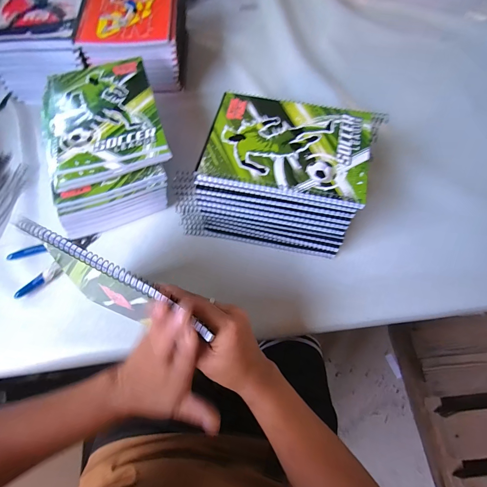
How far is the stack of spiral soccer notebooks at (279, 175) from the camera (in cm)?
41.4
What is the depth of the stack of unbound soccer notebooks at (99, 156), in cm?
45.4
